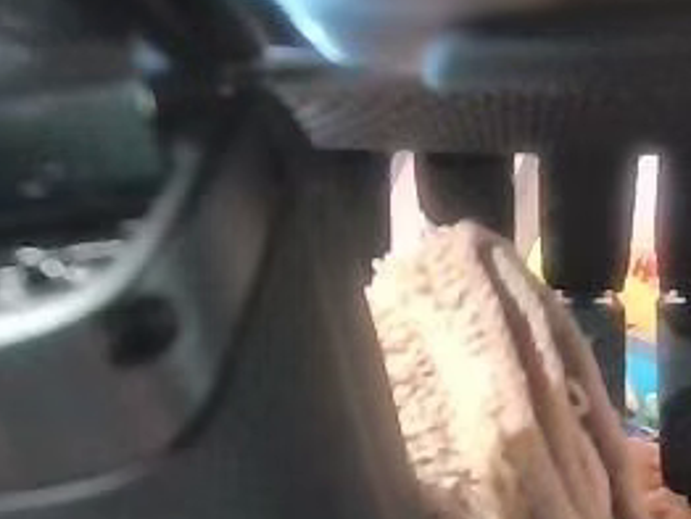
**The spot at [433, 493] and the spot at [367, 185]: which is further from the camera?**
spot at [367, 185]

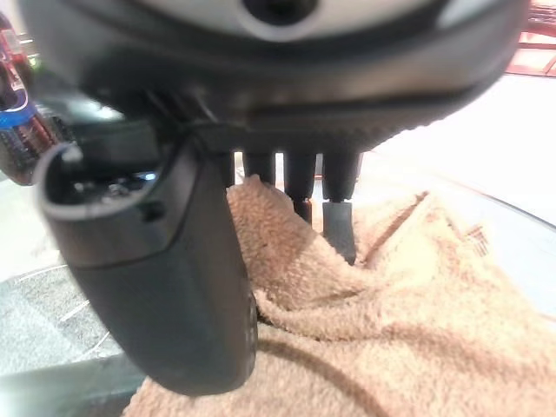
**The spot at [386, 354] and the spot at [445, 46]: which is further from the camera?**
spot at [386, 354]

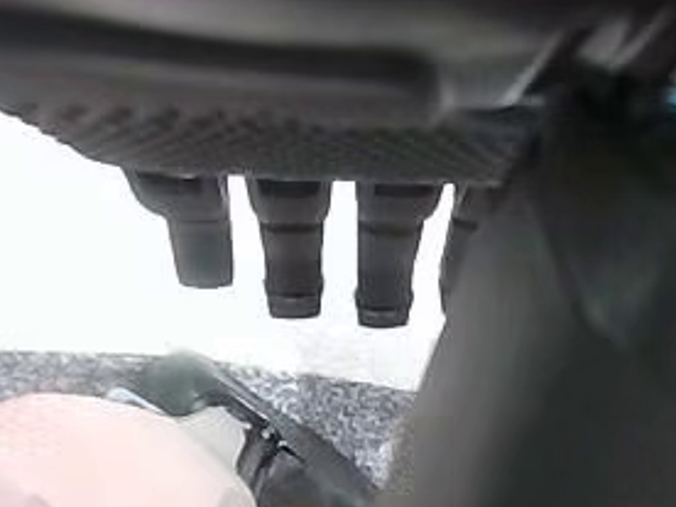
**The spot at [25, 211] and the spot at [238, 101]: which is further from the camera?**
spot at [25, 211]

